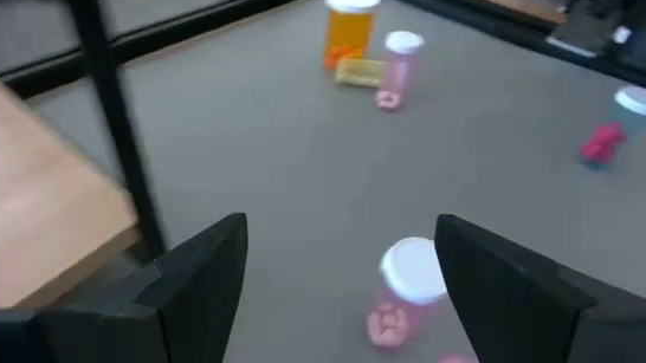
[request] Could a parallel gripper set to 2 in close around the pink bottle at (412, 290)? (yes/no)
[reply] Yes.
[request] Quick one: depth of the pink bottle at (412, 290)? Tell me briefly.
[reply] Estimated at 5.5 in.
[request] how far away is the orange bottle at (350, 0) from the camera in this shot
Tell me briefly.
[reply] Somewhere near 13.1 in.
